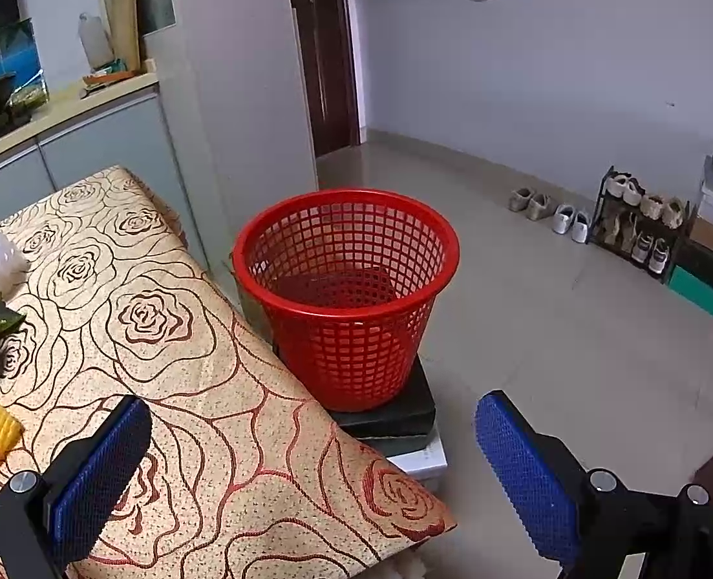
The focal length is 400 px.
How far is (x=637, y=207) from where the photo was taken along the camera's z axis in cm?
125.2

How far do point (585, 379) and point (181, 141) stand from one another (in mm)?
1340

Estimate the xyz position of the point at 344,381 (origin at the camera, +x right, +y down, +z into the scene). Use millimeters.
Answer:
(-10, 88, 373)

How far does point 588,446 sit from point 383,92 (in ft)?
6.857

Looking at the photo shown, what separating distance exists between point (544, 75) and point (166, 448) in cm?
188.5

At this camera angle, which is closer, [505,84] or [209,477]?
[209,477]

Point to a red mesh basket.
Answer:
[348,290]

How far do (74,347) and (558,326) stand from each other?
1.251 m

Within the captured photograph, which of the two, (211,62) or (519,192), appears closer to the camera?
(211,62)

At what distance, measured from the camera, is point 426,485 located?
50.6 cm

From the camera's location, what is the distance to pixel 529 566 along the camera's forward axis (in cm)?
62.0

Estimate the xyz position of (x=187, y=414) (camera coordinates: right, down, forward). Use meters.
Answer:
(-0.101, 0.077, 0.218)

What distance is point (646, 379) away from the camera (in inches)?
37.49

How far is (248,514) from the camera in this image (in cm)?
17.6

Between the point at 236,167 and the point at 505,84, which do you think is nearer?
the point at 236,167

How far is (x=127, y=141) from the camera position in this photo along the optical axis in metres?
0.947

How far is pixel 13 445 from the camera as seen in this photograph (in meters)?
0.182

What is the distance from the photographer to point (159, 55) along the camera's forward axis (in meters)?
0.840
